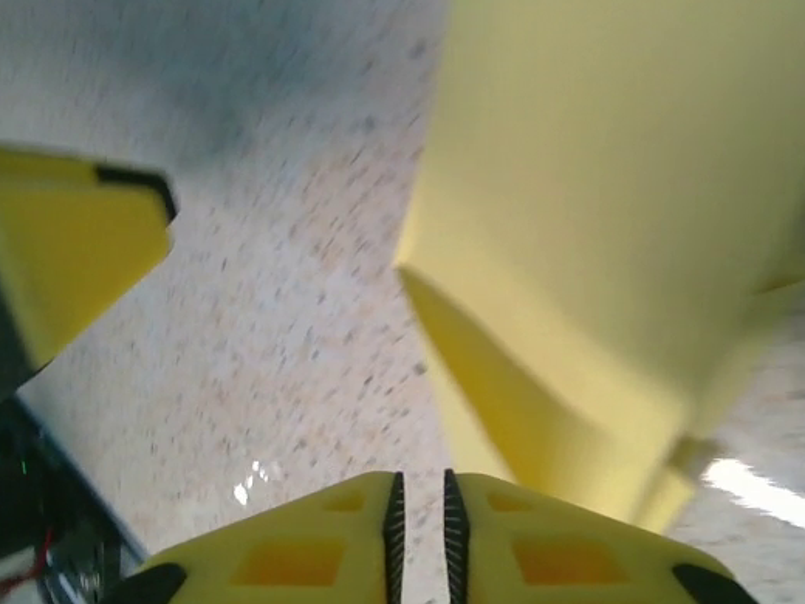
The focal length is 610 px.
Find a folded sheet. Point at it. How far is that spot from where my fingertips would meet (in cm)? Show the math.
Where the fingertips would meet: pixel (424, 500), depth ≈ 9.3 cm
Folded sheet: pixel (646, 177), depth ≈ 13.0 cm
Forward = object depth - fingertip depth = 13.0 - 9.3 = 3.7 cm
Right of the fingertips ≈ 4.8 cm
Down from the fingertips ≈ -5.6 cm
Distance = sqrt(forward^2 + right^2 + down^2) = sqrt(3.7^2 + 4.8^2 + (-5.6)^2) = 8.3 cm
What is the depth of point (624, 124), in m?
0.132
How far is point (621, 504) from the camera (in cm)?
13.6
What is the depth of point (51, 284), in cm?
11.1
